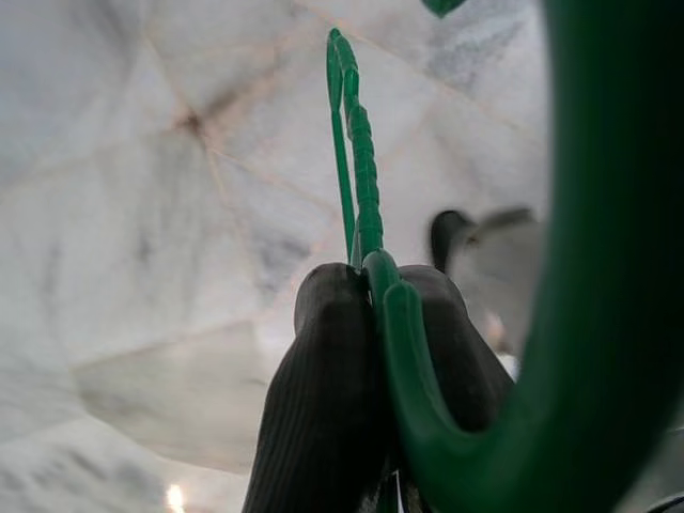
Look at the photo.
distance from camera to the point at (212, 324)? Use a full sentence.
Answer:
Looking through the camera, the point at (212, 324) is about 68.9 centimetres away.
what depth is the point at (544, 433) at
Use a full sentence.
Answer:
The estimated depth of the point at (544, 433) from the camera is 6.6 centimetres.
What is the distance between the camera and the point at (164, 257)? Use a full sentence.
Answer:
The range from the camera to the point at (164, 257) is 67.5 centimetres.
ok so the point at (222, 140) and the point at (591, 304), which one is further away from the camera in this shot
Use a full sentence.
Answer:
Of the two, the point at (222, 140) and the point at (591, 304), the farther is the point at (222, 140).
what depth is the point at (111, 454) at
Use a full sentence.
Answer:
The distance between the lens and the point at (111, 454) is 78.4 centimetres.
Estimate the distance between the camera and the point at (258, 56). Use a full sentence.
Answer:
The distance from the camera to the point at (258, 56) comes out to 60.2 centimetres.
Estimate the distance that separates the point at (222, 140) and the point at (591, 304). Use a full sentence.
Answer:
The estimated distance from the point at (591, 304) to the point at (222, 140) is 62.4 centimetres.
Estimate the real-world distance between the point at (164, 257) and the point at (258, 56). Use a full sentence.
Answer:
In the real scene, the point at (164, 257) and the point at (258, 56) are separated by 33.1 centimetres, point to point.
